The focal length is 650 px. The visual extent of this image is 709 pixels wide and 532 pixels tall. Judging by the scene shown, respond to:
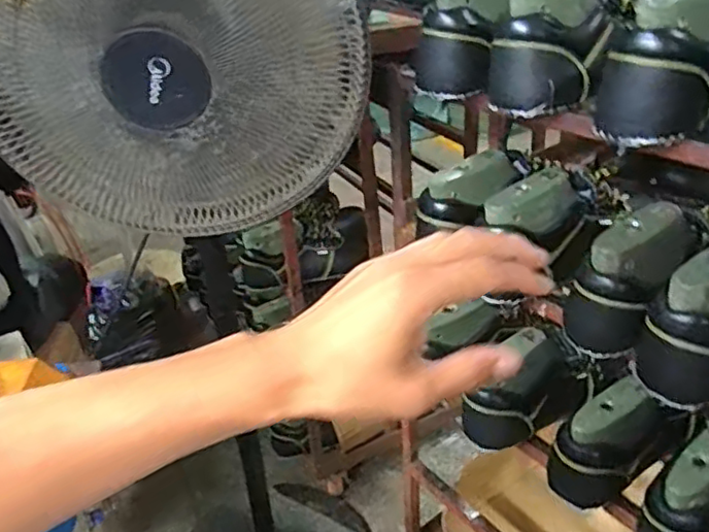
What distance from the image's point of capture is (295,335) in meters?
0.34

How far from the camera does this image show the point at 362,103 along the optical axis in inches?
28.07

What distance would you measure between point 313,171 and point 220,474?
104.7 centimetres

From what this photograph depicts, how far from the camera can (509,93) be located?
0.59 metres

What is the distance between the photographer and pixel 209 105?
663 millimetres

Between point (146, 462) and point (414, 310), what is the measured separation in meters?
0.15

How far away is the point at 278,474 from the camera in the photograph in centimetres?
140.6

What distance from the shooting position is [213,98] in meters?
0.66

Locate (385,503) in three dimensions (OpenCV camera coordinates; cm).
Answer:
(6.8, 50.5, 141.3)

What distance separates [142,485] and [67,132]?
3.565 feet

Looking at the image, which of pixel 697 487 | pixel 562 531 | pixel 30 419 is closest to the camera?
pixel 30 419

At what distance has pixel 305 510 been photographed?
1371mm

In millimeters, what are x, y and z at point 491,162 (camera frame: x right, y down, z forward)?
(161, -122, 757)

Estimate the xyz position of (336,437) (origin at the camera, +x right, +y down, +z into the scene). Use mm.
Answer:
(-36, 354, 1368)

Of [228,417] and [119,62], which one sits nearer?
[228,417]

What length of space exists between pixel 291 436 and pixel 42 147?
84.6 centimetres

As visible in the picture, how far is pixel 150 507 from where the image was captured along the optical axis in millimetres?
1548

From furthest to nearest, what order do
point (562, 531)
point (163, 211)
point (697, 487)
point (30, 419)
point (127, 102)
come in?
point (562, 531), point (163, 211), point (127, 102), point (697, 487), point (30, 419)

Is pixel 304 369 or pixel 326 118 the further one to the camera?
pixel 326 118

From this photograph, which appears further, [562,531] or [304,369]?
[562,531]

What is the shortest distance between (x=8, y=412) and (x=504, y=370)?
0.25m

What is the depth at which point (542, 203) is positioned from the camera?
666mm

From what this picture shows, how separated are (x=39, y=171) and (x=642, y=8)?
2.081 feet
